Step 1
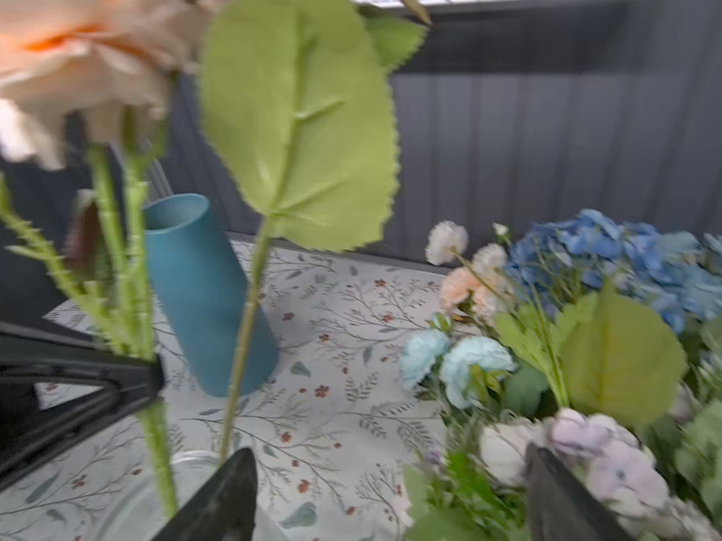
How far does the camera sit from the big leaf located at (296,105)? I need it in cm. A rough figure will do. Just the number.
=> 11
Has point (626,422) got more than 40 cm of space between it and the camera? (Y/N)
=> N
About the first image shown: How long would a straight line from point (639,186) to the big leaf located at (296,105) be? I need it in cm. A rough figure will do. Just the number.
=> 48
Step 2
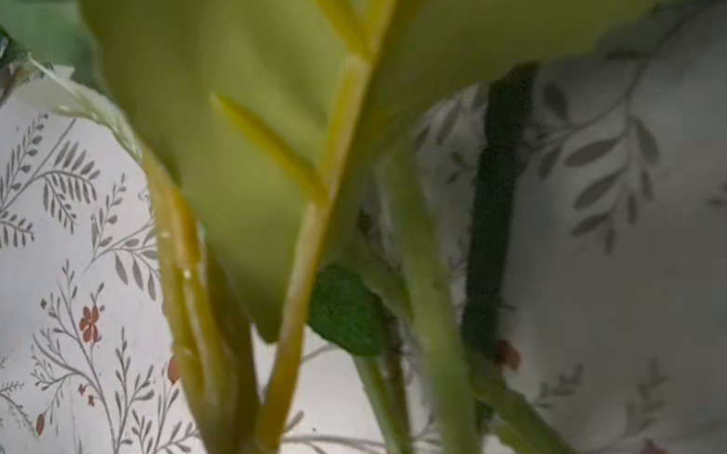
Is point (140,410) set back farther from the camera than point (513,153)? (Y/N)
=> Y
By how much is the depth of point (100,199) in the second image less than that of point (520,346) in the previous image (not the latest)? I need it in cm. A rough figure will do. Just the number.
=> 14
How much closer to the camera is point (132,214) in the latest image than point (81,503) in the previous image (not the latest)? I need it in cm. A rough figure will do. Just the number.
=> 20
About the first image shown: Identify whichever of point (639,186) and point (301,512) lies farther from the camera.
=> point (639,186)
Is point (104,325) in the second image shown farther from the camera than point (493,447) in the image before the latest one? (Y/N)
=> N
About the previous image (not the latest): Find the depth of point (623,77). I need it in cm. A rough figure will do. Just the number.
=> 37
